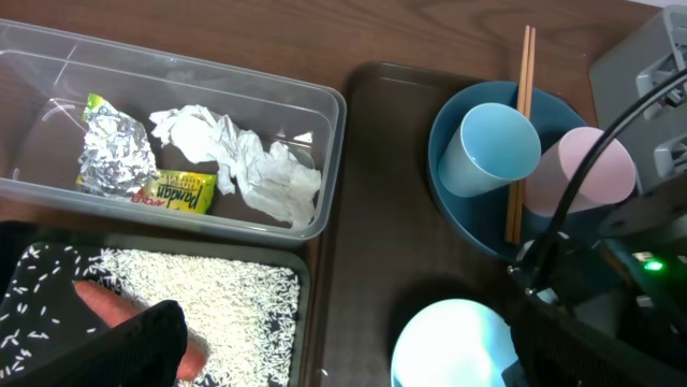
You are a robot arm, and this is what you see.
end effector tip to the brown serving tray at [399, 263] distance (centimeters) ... 26
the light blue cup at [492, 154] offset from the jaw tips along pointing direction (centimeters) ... 27
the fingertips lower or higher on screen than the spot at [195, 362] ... higher
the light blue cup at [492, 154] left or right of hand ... right
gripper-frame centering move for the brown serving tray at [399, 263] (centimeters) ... right: 5, down: 15
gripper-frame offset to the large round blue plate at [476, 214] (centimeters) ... right: 14, down: 11, forward: 26
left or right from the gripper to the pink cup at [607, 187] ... right
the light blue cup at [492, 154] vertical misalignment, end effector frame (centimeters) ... down: 5
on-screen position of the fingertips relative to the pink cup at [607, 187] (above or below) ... below
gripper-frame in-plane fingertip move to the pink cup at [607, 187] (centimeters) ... right: 24, down: 6
